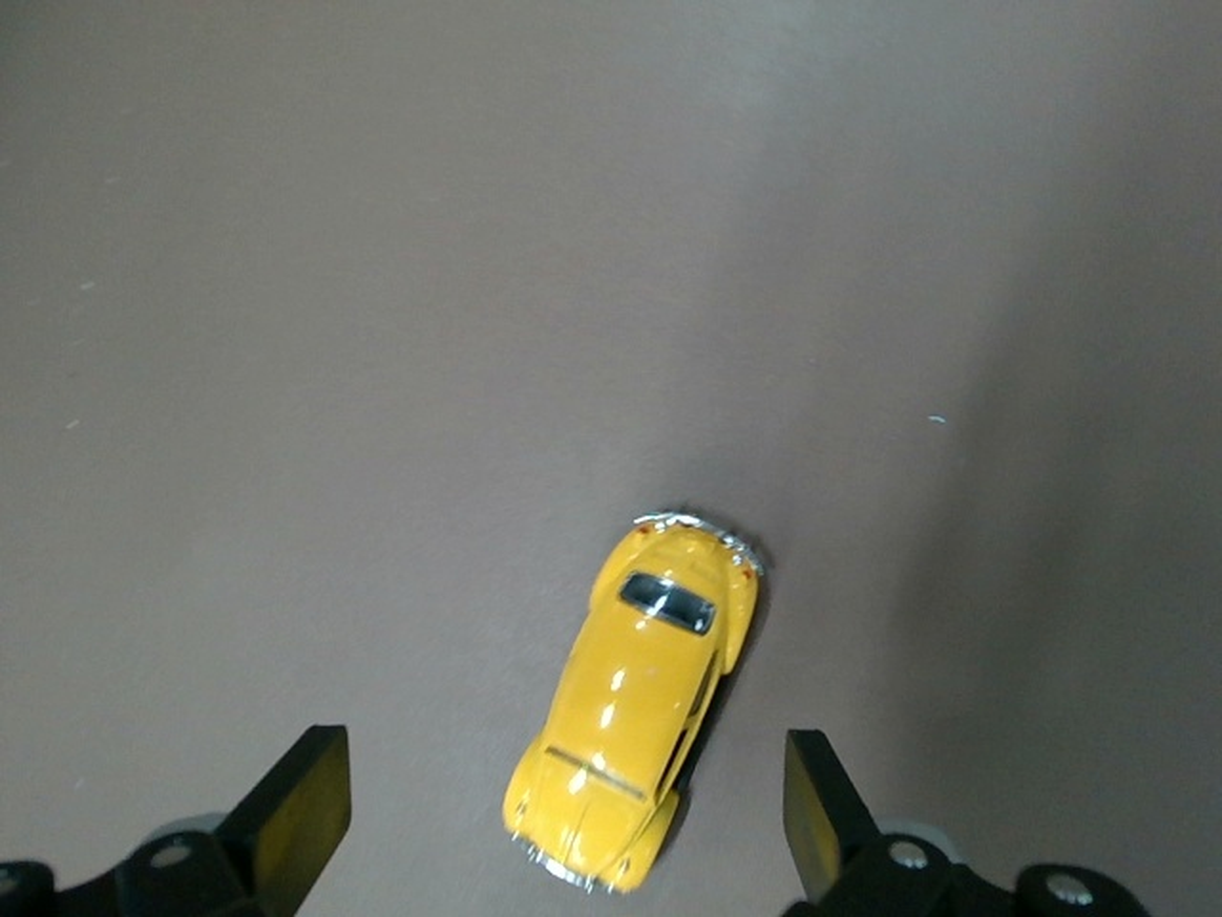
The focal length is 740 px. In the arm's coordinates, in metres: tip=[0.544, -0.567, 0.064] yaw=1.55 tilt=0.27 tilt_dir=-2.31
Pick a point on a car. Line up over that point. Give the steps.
Car: at (592, 797)
Spot straight below the gripper: (599, 715)
Offset right in the image ≈ -0.003 m
Offset up in the image ≈ -0.021 m
Image right, in the arm's axes = (cos(yaw), sin(yaw)) = (cos(1.55), sin(1.55)) = (0.021, 1.000)
Image up, in the arm's axes = (-sin(yaw), cos(yaw)) = (-1.000, 0.021)
Move = offset right × image right + offset up × image up = -0.003 × (0.021, 1.000) + (-0.021) × (-1.000, 0.021) = (0.021, -0.003) m
Target = tip + move = (0.544, -0.567) + (0.021, -0.003) = (0.565, -0.570) m
Distance to move = √(0.021² + (-0.003)²) = 0.021 m
Lined up before moving (within 0.02 m)? 0.021 ≥ 0.02, so no
